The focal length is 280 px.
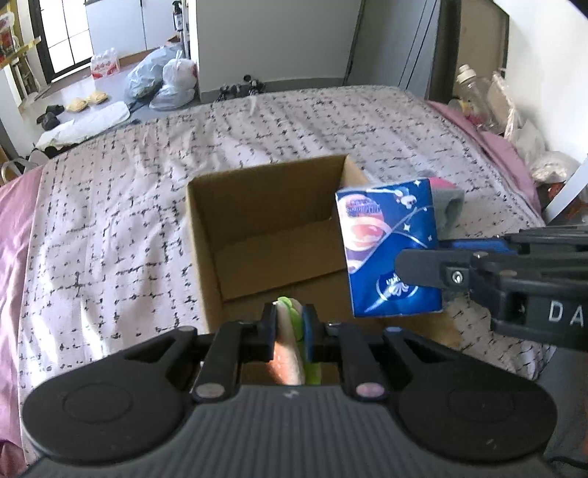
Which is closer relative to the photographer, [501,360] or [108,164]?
[501,360]

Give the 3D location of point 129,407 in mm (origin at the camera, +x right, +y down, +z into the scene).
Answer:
(-37, 37, 47)

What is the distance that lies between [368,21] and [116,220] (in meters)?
1.660

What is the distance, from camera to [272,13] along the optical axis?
103.3 cm

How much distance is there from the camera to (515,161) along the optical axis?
486mm

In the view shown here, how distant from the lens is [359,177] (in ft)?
0.787

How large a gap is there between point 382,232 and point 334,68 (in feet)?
5.724

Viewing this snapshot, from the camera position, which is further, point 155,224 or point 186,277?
point 155,224

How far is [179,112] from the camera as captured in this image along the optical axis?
454 millimetres

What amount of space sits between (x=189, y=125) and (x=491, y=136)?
718 millimetres

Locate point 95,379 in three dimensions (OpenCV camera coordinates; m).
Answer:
(-0.051, 0.035, 0.052)

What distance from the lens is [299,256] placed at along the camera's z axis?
295 millimetres

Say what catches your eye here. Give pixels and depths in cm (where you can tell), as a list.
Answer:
- open cardboard box [206,235]
- blue tissue pack [386,253]: 13.8 cm

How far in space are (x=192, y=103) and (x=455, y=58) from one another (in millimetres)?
1285

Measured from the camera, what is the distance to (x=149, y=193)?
0.345 meters

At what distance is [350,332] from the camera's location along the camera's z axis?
9.5cm

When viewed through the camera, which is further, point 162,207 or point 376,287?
point 162,207

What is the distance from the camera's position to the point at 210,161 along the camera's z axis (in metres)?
0.394
